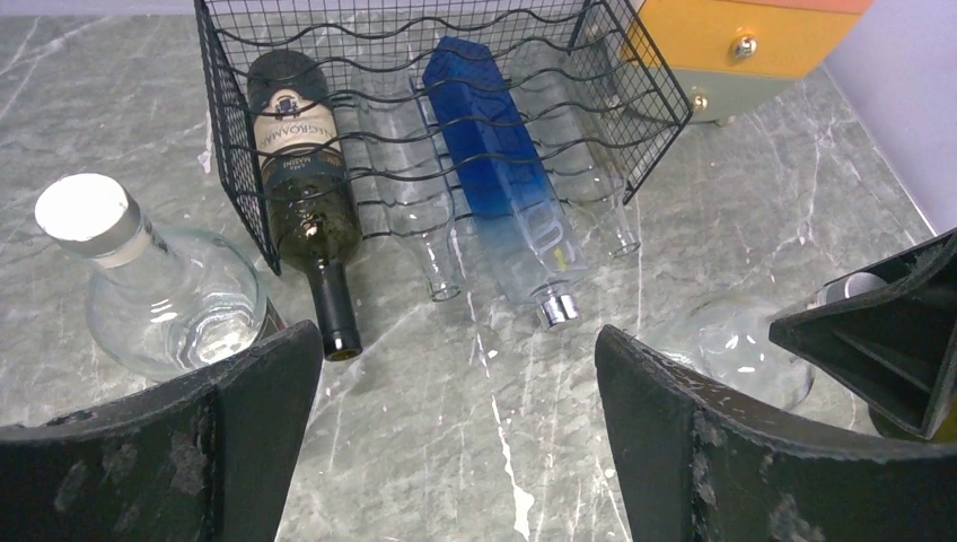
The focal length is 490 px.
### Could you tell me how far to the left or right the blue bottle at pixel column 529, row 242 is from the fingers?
right 4.8 centimetres

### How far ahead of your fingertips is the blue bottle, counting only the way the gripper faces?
roughly 19.7 centimetres

